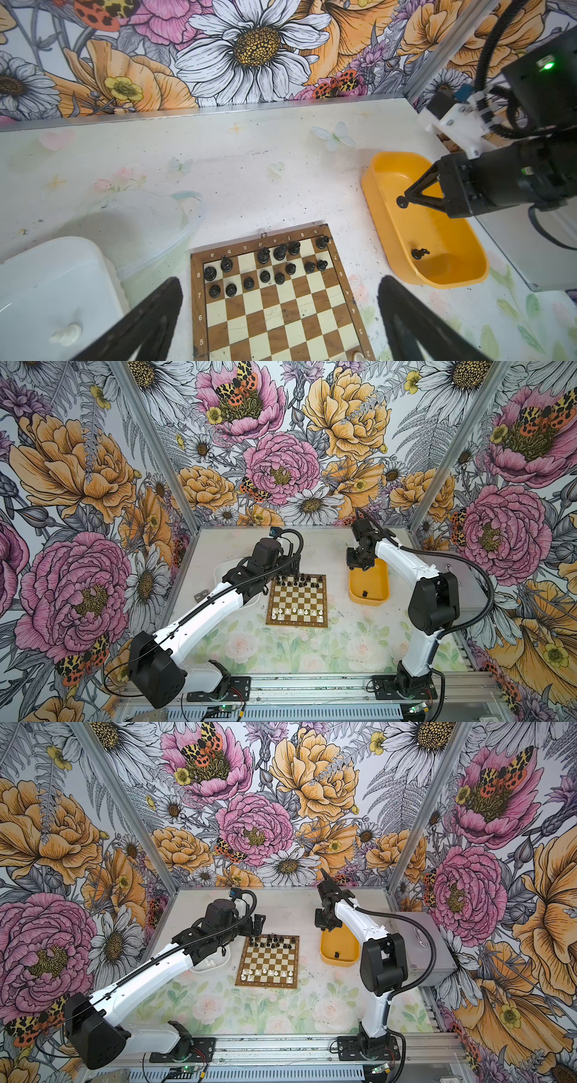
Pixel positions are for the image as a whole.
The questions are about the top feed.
<question>Align with the white chessman located at (65, 334): left or right?
a) left
b) right</question>
<answer>a</answer>
<question>Align with the black chessmen already placed located at (265, 277): left or right?
a) right
b) left</question>
<answer>b</answer>
<question>Align with the white plastic tray located at (47, 250): left or right?
a) left
b) right</question>
<answer>a</answer>
<question>Distance the end effector must still advance to draw even with the white plastic tray located at (47, 250)?
a) 0.060 m
b) 0.124 m</question>
<answer>b</answer>
